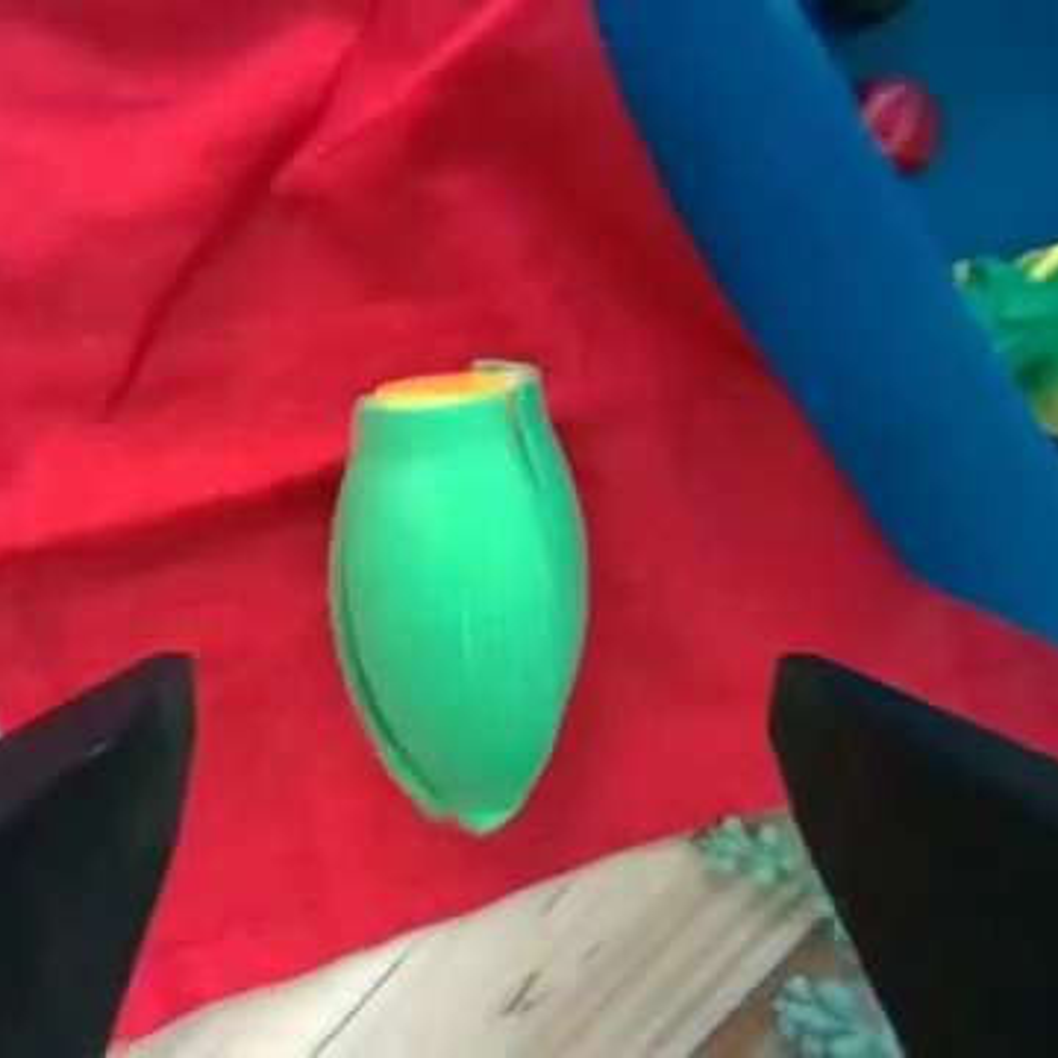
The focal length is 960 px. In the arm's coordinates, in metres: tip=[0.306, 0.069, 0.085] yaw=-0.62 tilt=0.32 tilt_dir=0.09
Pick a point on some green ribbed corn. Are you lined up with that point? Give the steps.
Green ribbed corn: pixel (459, 545)
Where the gripper would land: (391, 597)
Error right in the picture ≈ 0.012 m
Error up in the picture ≈ 0.010 m
Picture right, in the arm's axes = (cos(yaw), sin(yaw)) = (cos(-0.62), sin(-0.62)) = (0.814, -0.581)
Picture up, in the arm's axes = (-sin(yaw), cos(yaw)) = (0.581, 0.814)
Move = error right × picture right + error up × picture up = 0.012 × (0.814, -0.581) + 0.010 × (0.581, 0.814) = (0.016, 0.001) m
Target = tip + move = (0.306, 0.069) + (0.016, 0.001) = (0.322, 0.070) m
Length of the move = √(0.016² + 0.001²) = 0.016 m
Lined up (within 0.02 m)? 0.016 < 0.02, so yes
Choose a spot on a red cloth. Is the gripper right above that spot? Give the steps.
Red cloth: pixel (186, 216)
Where the gripper would land: (391, 597)
Error right in the picture ≈ -0.033 m
Error up in the picture ≈ 0.070 m
Picture right, in the arm's axes = (cos(yaw), sin(yaw)) = (cos(-0.62), sin(-0.62)) = (0.814, -0.581)
Picture up, in the arm's axes = (-sin(yaw), cos(yaw)) = (0.581, 0.814)
Move = error right × picture right + error up × picture up = -0.033 × (0.814, -0.581) + 0.070 × (0.581, 0.814) = (0.014, 0.076) m
Target = tip + move = (0.306, 0.069) + (0.014, 0.076) = (0.320, 0.145) m
Length of the move = √(0.014² + 0.076²) = 0.077 m
Lined up (within 0.02 m)? 0.077 ≥ 0.02, so no
